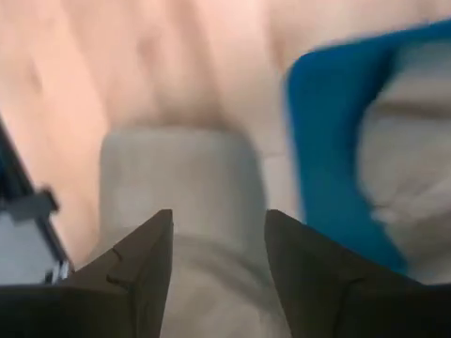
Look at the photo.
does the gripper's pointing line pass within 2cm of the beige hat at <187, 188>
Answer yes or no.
No
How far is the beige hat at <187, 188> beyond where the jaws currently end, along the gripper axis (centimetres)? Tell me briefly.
12.0cm more.
